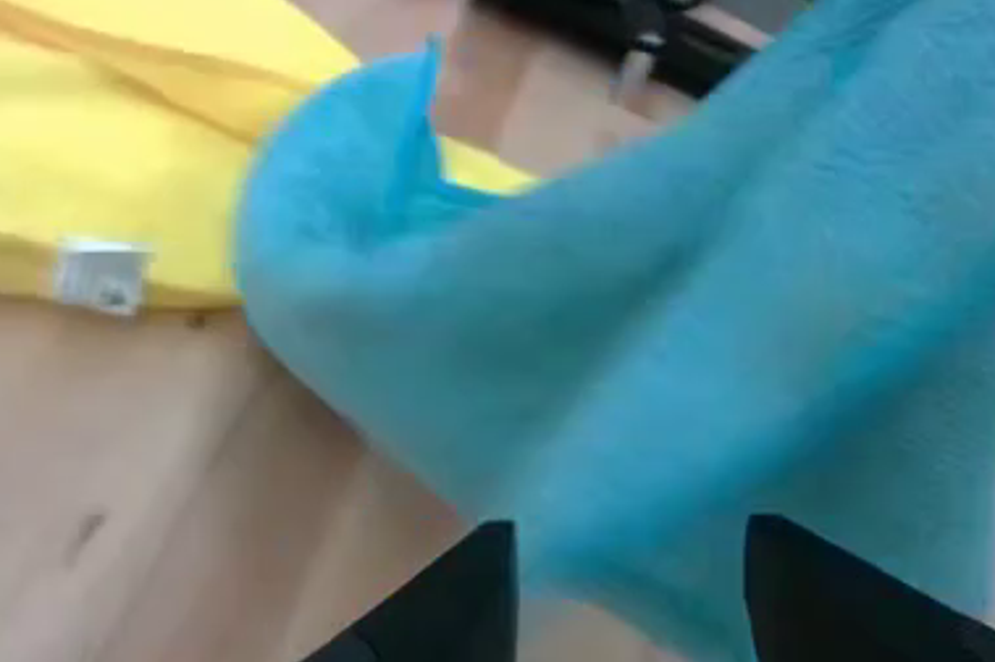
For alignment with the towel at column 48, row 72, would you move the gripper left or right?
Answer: left
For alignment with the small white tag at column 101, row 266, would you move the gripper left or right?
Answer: left
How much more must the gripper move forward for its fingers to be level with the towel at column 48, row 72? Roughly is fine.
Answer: 0.20 m
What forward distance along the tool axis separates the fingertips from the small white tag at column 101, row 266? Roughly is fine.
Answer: 0.13 m
